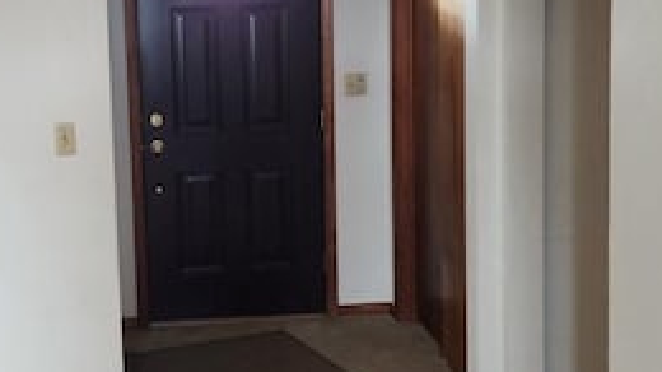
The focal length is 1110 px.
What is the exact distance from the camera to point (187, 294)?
5070 millimetres

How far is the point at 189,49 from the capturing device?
4797 millimetres

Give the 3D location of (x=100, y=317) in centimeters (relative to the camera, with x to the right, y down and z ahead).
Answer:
(-74, 42, 354)

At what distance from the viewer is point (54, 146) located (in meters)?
3.41

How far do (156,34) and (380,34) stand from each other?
99 cm

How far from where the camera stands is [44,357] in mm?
3531

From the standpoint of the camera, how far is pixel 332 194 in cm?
506

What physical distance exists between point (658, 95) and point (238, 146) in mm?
2605

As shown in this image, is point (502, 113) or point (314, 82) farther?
point (314, 82)

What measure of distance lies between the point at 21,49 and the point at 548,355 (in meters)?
2.01

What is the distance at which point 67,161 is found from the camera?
3.42m

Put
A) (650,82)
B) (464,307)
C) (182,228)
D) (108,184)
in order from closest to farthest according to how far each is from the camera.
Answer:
(650,82)
(108,184)
(464,307)
(182,228)

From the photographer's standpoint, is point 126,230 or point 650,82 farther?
point 126,230

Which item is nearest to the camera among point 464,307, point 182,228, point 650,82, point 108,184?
point 650,82

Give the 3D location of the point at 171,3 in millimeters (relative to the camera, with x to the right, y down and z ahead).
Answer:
(-688, -787, 4733)

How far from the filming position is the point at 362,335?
4.95 meters

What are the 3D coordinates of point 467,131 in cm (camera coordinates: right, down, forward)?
(46, -19, 383)

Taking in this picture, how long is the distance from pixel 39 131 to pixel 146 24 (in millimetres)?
1446

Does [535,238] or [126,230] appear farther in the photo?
[126,230]

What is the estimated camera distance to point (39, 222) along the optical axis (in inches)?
136

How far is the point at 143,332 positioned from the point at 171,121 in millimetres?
962

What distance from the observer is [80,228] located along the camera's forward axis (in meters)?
3.47

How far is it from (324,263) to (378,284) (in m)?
0.27
